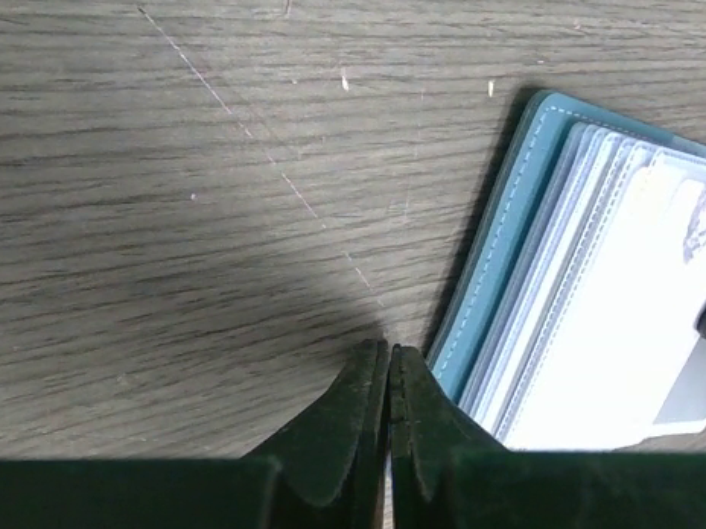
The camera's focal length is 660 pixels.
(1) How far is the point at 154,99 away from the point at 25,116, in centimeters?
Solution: 1.8 cm
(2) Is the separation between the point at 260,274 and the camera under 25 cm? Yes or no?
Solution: yes
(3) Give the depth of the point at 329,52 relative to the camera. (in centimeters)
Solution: 11.3 cm
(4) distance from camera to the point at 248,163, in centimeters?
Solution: 11.5 cm
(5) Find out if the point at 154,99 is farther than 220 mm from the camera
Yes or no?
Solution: no
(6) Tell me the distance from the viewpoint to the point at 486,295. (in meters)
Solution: 0.153 m
